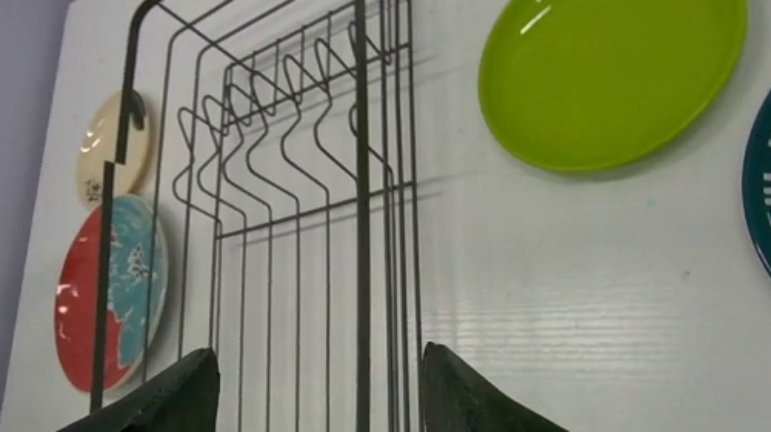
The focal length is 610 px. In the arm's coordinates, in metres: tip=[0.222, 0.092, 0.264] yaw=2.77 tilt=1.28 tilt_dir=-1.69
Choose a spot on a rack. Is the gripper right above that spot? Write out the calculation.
Rack: at (285, 76)
Going straight down, the gripper lands at: (620, 414)
Error right in the picture ≈ -0.237 m
Error up in the picture ≈ 0.311 m
Picture right, in the arm's axes = (cos(yaw), sin(yaw)) = (cos(2.77), sin(2.77)) = (-0.932, 0.363)
Picture up, in the arm's axes = (-sin(yaw), cos(yaw)) = (-0.363, -0.932)
Move = error right · picture right + error up · picture up = -0.237 · (-0.932, 0.363) + 0.311 · (-0.363, -0.932) = (0.108, -0.376) m
Target = tip + move = (0.222, 0.092) + (0.108, -0.376) = (0.330, -0.284) m
Distance to move = √(0.108² + (-0.376)²) = 0.391 m
Lined up (within 0.02 m)? 0.391 ≥ 0.02, so no
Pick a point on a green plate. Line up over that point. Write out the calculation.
Green plate: at (617, 45)
Going straight down, the gripper lands at: (620, 414)
Error right in the picture ≈ 0.032 m
Error up in the picture ≈ 0.212 m
Picture right, in the arm's axes = (cos(yaw), sin(yaw)) = (cos(2.77), sin(2.77)) = (-0.932, 0.363)
Picture up, in the arm's axes = (-sin(yaw), cos(yaw)) = (-0.363, -0.932)
Move = error right · picture right + error up · picture up = 0.032 · (-0.932, 0.363) + 0.212 · (-0.363, -0.932) = (-0.107, -0.186) m
Target = tip + move = (0.222, 0.092) + (-0.107, -0.186) = (0.115, -0.094) m
Distance to move = √((-0.107)² + (-0.186)²) = 0.215 m
Lined up already (within 0.02 m)? 0.215 ≥ 0.02, so no
